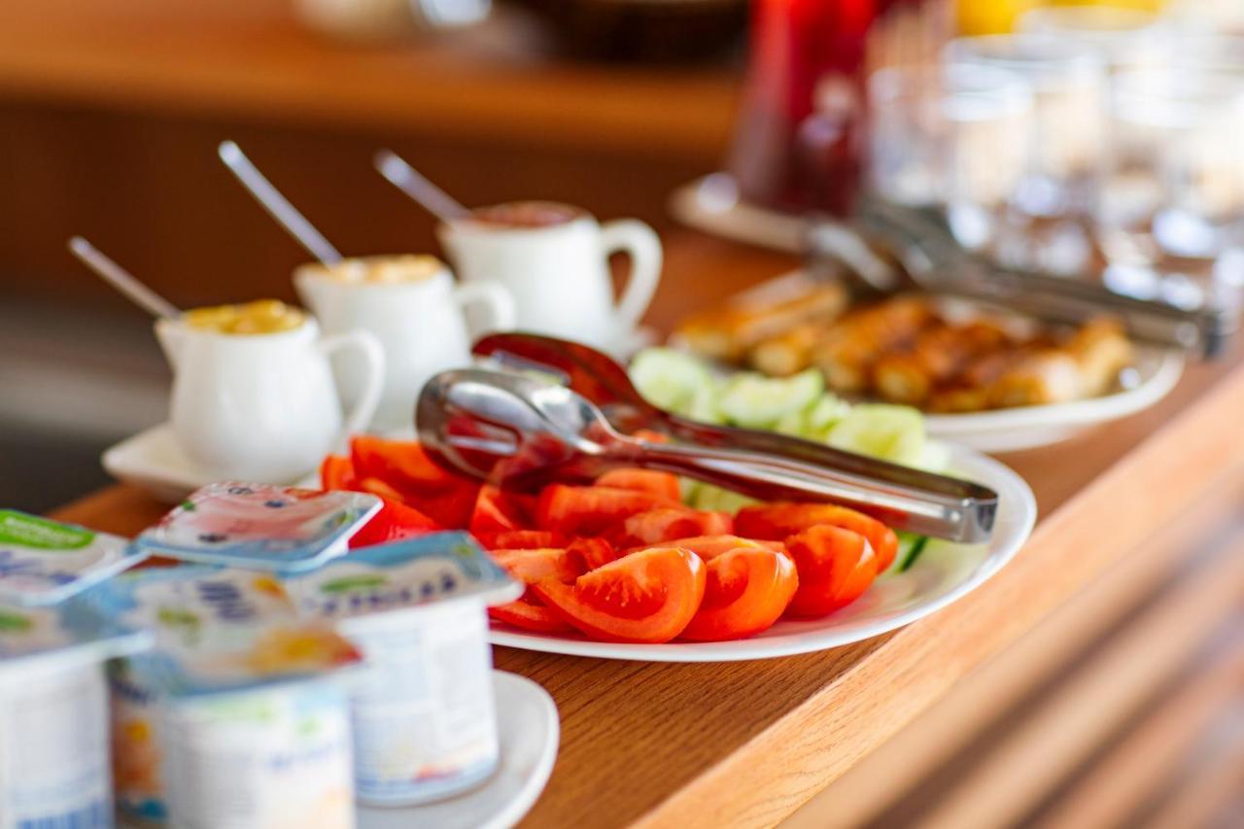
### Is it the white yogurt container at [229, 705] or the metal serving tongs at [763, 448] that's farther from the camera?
The metal serving tongs is further away.

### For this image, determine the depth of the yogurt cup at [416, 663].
Roughly 0.628 m.

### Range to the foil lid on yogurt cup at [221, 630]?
It's about 0.615 m away.

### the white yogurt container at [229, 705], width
0.066 m

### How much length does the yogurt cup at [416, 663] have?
Best guess, 0.068 m.

